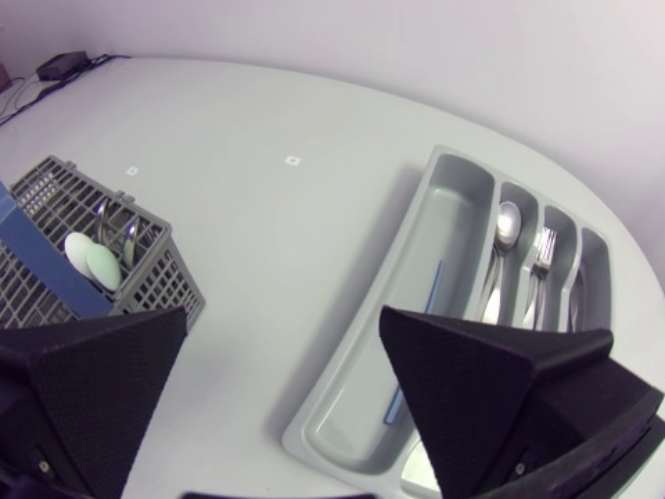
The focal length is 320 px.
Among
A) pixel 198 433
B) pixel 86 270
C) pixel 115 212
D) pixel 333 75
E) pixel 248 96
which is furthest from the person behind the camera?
pixel 333 75

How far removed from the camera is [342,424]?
230 millimetres

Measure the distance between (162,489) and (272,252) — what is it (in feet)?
0.844

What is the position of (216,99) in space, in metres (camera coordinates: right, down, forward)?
(-0.200, -0.270, 0.490)

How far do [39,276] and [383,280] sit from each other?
0.776 ft

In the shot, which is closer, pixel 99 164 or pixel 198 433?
pixel 198 433

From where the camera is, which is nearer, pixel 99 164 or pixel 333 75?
pixel 99 164

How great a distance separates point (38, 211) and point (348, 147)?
15.16 inches

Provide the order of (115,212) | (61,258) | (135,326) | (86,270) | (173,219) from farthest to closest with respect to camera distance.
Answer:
(173,219), (115,212), (86,270), (61,258), (135,326)

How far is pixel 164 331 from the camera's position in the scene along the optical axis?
0.257 ft

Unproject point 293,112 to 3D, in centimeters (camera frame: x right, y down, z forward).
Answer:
(-5.9, -21.9, 47.0)

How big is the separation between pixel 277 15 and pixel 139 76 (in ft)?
1.209

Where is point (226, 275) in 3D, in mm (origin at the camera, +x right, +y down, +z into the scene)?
(-105, 26, 301)

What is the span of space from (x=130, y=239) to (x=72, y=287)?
0.055 meters

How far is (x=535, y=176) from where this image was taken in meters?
0.439

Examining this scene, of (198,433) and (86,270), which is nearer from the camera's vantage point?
(86,270)

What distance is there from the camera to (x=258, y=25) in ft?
1.679

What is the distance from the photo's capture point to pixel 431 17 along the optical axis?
0.402 m

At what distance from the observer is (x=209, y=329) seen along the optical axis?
26.7cm

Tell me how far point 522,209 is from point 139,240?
404mm

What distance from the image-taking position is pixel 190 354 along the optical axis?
251 mm

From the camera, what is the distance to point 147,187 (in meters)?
0.359

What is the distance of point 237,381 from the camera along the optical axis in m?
0.244
